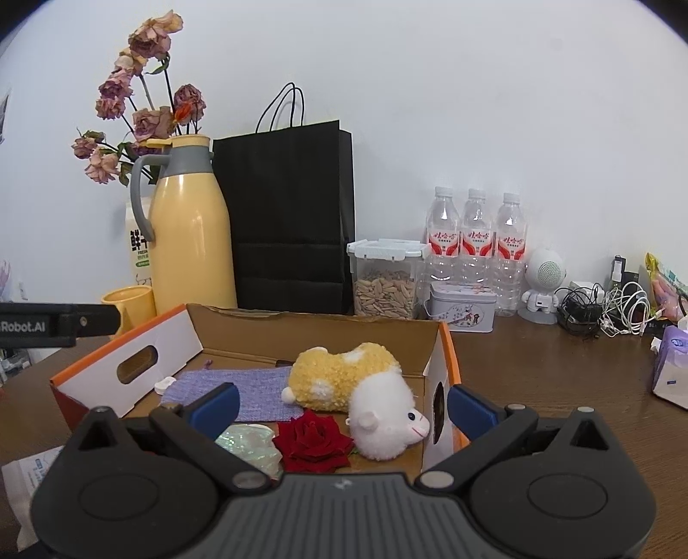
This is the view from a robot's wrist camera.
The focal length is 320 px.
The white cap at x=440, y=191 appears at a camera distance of 52.0 centimetres.
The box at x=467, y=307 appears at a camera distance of 47.1 centimetres.
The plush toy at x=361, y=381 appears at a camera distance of 26.7 centimetres.
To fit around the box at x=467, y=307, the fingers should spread 7.2 centimetres.
